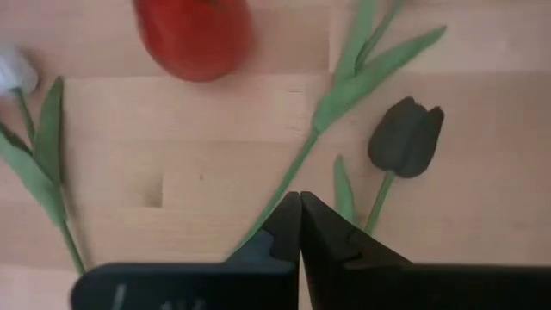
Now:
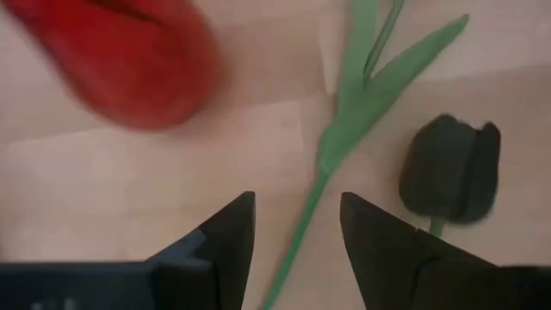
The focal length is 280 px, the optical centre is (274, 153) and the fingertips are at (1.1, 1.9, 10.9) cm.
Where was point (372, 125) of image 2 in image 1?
[357, 101]
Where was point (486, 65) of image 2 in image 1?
[453, 66]
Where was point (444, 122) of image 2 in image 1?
[406, 103]
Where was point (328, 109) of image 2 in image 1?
[326, 84]
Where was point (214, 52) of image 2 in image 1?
[248, 28]
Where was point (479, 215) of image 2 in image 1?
[418, 172]
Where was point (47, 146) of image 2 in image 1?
[116, 85]
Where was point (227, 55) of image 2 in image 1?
[257, 32]
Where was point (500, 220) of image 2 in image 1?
[435, 176]
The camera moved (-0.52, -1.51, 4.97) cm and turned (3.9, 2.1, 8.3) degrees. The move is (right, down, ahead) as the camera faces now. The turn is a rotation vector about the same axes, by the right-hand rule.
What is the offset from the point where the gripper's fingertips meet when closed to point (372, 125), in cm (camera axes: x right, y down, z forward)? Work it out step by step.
Same point in image 1: (357, 101)
Lens distortion: small
With the camera's turn undone = (357, 101) rotated by (-3.9, -2.1, -8.3) degrees = (338, 110)
Disparity in x = 338 - 372 = -34 px
Pixels from centre = 338 - 274 = 64 px
Depth = (focal length * move right - pixels from centre * move ahead) / disparity = (280 * (-0.52) - 64 * 4.97) / (-34) = (-145.6 - 318.08) / (-34) = -463.68 / (-34) = 13.6 cm
Right of the camera = (x - centre x) * depth / focal length = (372 - 274) * 13.6 / 280 = 4.8 cm
Down from the camera = (y - centre y) * depth / focal length = (125 - 153) * 13.6 / 280 = -1.4 cm
Offset = (right, down, depth) - fingertips = (4.8, -1.4, 13.6) - (1.1, 1.9, 10.9) = (3.7, -3.3, 2.7) cm
Would the fingertips close on that exact spot? no
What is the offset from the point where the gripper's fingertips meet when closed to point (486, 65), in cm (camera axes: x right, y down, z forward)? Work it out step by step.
Same point in image 1: (453, 66)
Lens distortion: small
With the camera's turn undone = (453, 66) rotated by (-3.9, -2.1, -8.3) degrees = (423, 65)
Disparity in x = 423 - 486 = -63 px
Pixels from centre = 423 - 274 = 149 px
Depth = (focal length * move right - pixels from centre * move ahead) / disparity = (280 * (-0.52) - 149 * 4.97) / (-63) = (-145.6 - 740.53) / (-63) = -886.13 / (-63) = 14.1 cm
Right of the camera = (x - centre x) * depth / focal length = (486 - 274) * 14.1 / 280 = 10.7 cm
Down from the camera = (y - centre y) * depth / focal length = (65 - 153) * 14.1 / 280 = -4.4 cm
Offset = (right, down, depth) - fingertips = (10.7, -4.4, 14.1) - (1.1, 1.9, 10.9) = (9.6, -6.3, 3.2) cm
Would the fingertips close on that exact spot? no
